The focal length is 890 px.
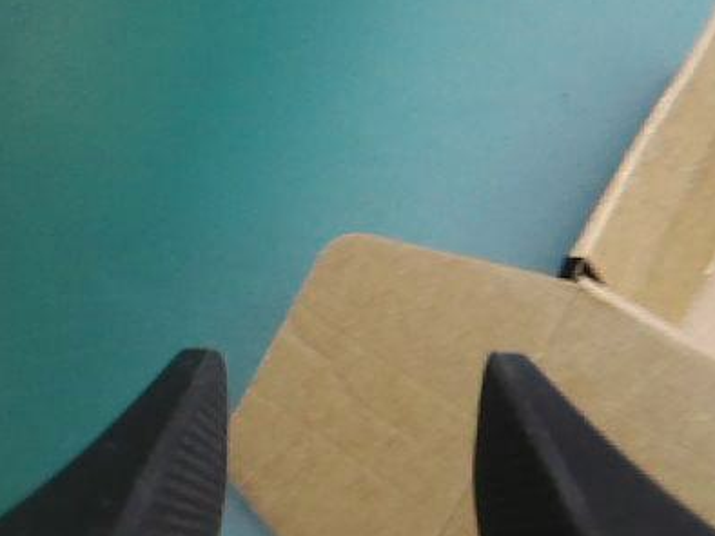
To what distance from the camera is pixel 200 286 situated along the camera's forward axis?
461 mm

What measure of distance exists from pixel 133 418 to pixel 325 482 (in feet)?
1.01

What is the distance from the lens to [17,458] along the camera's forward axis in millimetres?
433

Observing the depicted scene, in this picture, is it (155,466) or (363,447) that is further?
(363,447)

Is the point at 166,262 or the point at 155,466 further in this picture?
the point at 166,262

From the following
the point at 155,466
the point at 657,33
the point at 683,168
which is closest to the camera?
the point at 155,466

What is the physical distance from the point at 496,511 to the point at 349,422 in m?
0.29

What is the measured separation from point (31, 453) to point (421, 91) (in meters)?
0.27

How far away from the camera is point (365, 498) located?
1.286 ft

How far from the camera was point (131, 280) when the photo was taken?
46.3cm

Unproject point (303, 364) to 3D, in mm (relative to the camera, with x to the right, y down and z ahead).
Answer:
(-25, 44, 418)

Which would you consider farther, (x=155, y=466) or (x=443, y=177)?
(x=443, y=177)

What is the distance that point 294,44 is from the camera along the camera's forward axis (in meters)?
0.51

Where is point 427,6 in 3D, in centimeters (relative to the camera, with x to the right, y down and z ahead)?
(4.1, -15.4, 51.7)

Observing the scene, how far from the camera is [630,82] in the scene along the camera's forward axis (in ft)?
1.62

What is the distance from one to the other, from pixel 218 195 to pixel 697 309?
0.819ft

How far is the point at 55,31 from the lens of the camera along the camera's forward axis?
20.37 inches

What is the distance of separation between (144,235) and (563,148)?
0.23 meters

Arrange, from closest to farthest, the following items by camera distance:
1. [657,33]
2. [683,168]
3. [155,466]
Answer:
[155,466], [683,168], [657,33]

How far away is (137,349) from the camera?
1.478ft

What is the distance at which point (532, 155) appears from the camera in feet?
1.57

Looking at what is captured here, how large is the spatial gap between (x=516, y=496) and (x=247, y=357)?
350mm

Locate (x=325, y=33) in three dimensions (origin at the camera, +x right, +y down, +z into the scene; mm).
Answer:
(-19, -137, 513)
